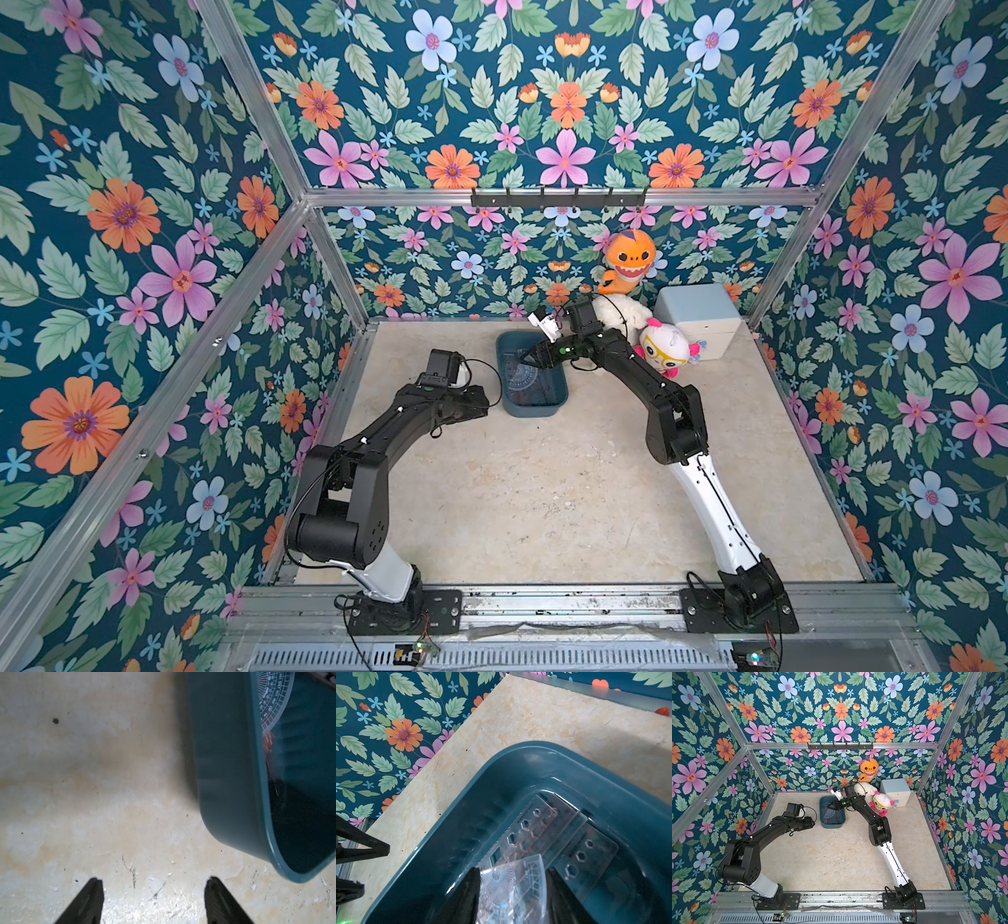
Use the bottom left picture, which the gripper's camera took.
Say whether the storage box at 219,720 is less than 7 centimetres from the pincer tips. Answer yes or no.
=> no
